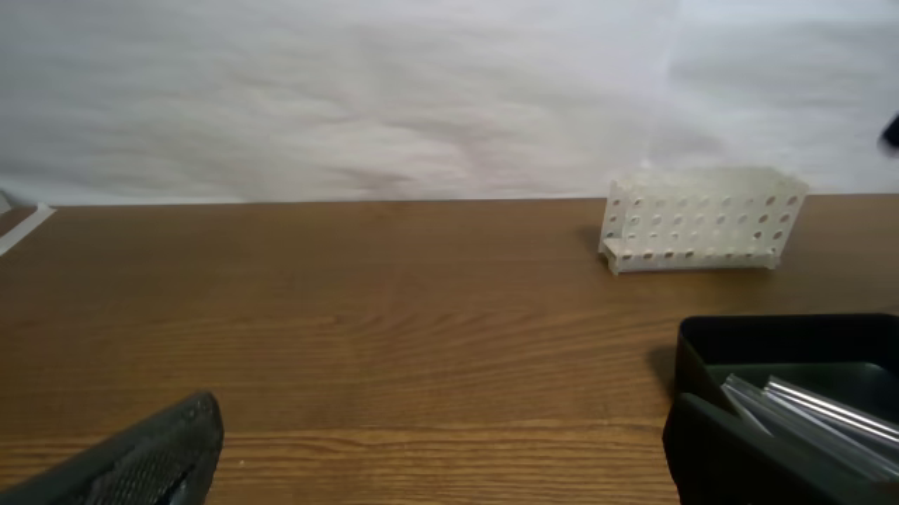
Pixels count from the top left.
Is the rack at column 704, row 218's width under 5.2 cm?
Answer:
Nope
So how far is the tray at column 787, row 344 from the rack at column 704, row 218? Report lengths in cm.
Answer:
14.8
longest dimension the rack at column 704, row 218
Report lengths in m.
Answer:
0.192
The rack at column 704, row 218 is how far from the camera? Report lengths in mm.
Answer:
447
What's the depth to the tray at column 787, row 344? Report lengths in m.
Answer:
0.343
